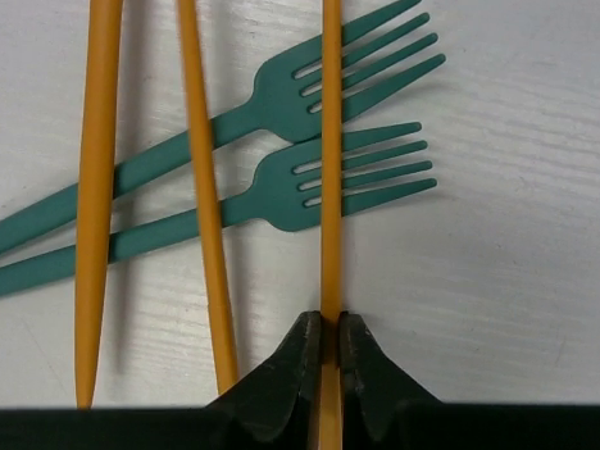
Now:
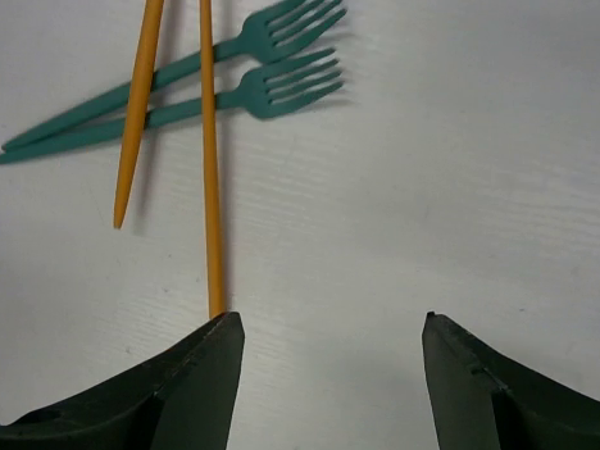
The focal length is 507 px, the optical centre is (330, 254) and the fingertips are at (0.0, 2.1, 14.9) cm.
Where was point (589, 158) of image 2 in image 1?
out of view
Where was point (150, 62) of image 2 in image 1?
[107, 157]
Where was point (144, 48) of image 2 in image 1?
[93, 134]
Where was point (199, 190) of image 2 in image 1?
[206, 345]
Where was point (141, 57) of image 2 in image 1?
[91, 149]
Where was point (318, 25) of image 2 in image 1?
[391, 76]
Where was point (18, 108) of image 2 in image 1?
out of view
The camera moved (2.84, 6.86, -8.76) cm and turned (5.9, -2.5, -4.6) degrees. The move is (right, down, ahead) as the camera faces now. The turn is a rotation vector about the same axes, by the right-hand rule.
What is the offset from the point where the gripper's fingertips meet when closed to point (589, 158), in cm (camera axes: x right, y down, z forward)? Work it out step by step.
Same point in image 1: out of view, so can't triangulate
Estimated depth ≈ 21.6 cm
Right of the camera = (x − centre x) × depth ÷ focal length = (589 − 330) × 21.6 ÷ 507 = 11.0 cm
Down from the camera = (y − centre y) × depth ÷ focal length = (158 − 254) × 21.6 ÷ 507 = -4.1 cm
From the fingertips = (right, down, depth) − fingertips = (11.0, -4.1, 21.6) − (0.0, 2.1, 14.9) = (11.0, -6.2, 6.7) cm
Between the fingers? no
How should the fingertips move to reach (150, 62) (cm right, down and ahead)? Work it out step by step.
Same point in image 1: (107, 157)
Lens distortion: small
Without the rotation = (107, 157) rotated by (-5.9, 2.5, 4.6) degrees = (142, 195)
Parallax in y = 195 − 62 = 133 px
Pixels from centre = 195 − 254 = -59 px
Depth = (focal length × move down − pixels from centre × move ahead) ÷ parallax = (507 × 6.86 − (-59) × (-8.76)) ÷ 133 = (3478.02 − 516.84) ÷ 133 = 2961.18 ÷ 133 = 22.3 cm
Right of the camera = (x − centre x) × depth ÷ focal length = (150 − 330) × 22.3 ÷ 507 = -7.9 cm
Down from the camera = (y − centre y) × depth ÷ focal length = (62 − 254) × 22.3 ÷ 507 = -8.4 cm
From the fingertips = (right, down, depth) − fingertips = (-7.9, -8.4, 22.3) − (0.0, 2.1, 14.9) = (-7.9, -10.5, 7.4) cm
Between the fingers? no
